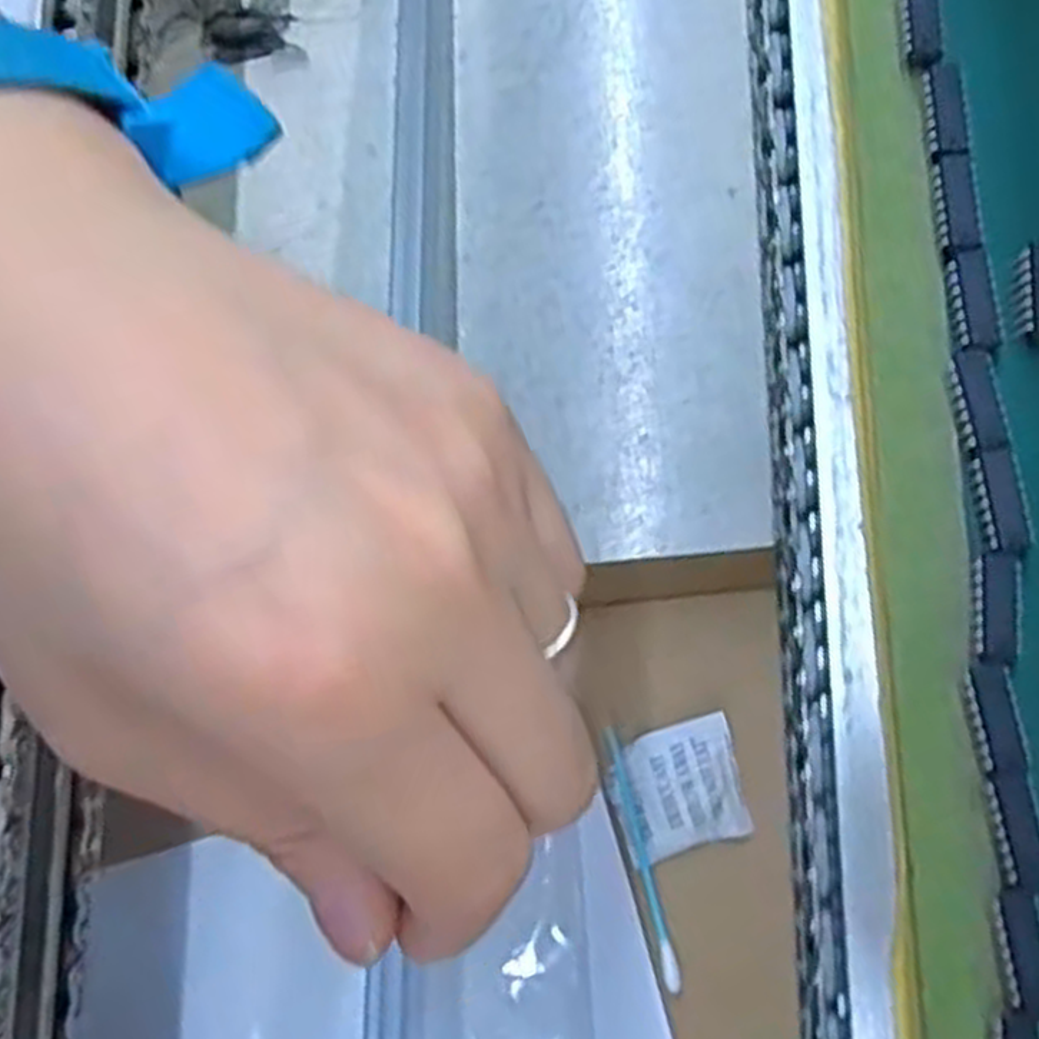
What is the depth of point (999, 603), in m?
0.194
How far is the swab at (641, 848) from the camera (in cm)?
30.0
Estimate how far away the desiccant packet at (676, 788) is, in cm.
30.1
